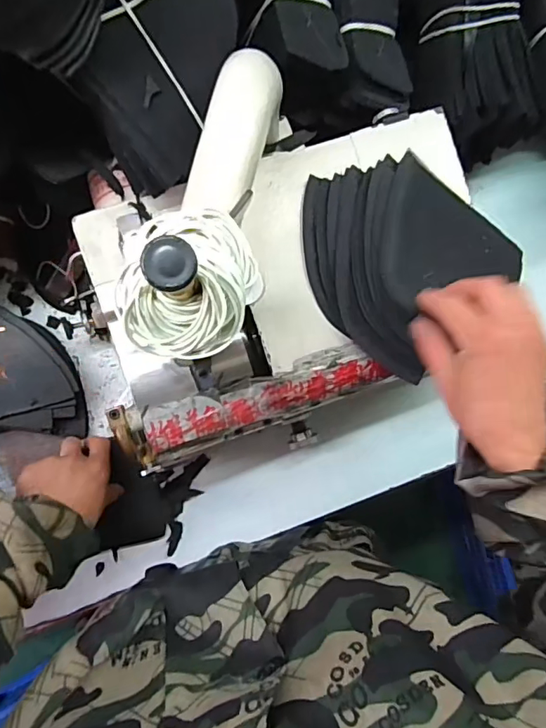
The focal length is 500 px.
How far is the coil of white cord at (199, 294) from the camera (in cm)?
24.9
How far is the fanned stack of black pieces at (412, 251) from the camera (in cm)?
41.9
